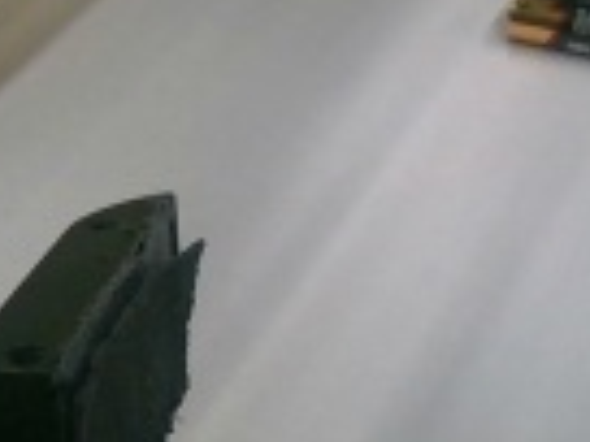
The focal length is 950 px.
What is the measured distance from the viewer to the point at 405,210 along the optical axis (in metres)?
0.237

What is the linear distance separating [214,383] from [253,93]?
8.7 cm

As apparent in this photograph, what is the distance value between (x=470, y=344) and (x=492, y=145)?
0.059m

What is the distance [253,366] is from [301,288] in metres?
0.023

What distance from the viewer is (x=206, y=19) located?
0.280m

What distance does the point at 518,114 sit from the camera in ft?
0.828

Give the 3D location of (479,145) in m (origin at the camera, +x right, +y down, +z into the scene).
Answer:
(0.049, -0.020, 0.247)

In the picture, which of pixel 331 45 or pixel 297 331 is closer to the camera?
pixel 297 331

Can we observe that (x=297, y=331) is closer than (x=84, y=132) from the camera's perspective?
Yes

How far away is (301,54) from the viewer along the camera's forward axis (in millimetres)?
269

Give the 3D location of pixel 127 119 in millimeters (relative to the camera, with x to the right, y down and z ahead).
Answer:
(-45, -28, 259)

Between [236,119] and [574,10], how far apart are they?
9.9 cm

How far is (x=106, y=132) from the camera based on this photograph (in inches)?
10.11

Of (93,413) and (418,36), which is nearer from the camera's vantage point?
(93,413)

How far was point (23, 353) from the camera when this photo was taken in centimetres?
7.5

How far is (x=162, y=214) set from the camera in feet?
0.339

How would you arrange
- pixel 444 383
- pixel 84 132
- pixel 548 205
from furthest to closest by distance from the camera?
pixel 84 132, pixel 548 205, pixel 444 383

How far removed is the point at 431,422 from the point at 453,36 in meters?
0.118

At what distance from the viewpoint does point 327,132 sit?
0.252 m

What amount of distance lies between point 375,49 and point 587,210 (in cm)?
7.7

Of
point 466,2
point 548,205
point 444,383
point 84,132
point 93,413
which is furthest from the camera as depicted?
point 466,2

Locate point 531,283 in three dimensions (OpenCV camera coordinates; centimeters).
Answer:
(5.7, 1.5, 22.2)

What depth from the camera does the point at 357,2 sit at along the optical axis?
28.0cm
